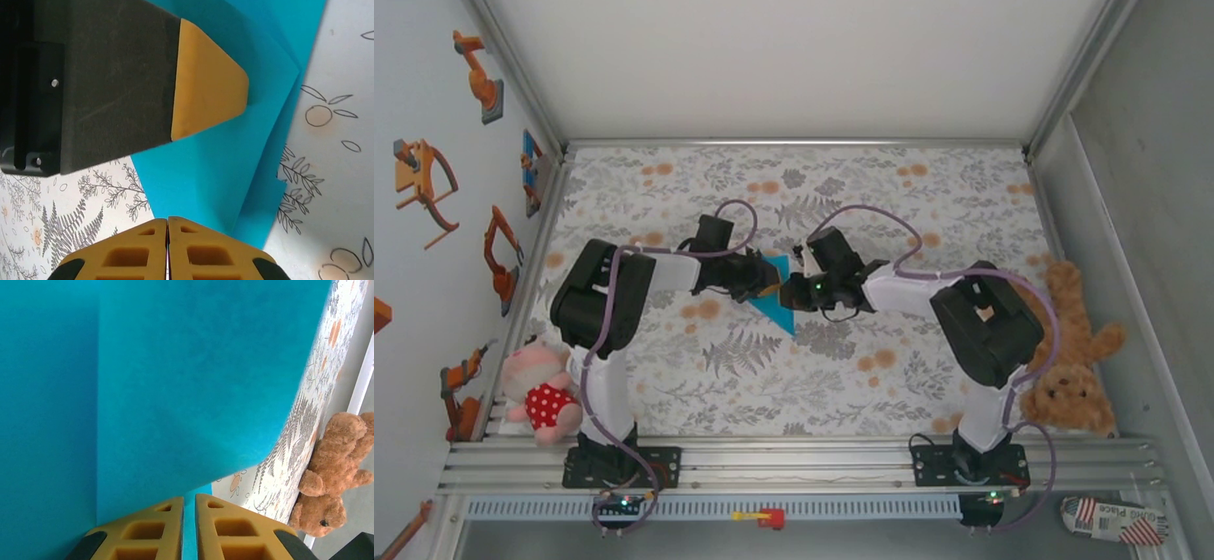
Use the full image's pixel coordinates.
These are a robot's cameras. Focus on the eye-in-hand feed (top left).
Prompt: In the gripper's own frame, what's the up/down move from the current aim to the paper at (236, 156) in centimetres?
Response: Up: 1.4 cm

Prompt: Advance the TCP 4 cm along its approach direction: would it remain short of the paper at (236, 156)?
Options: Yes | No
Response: No

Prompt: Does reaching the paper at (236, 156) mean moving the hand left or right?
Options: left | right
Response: right

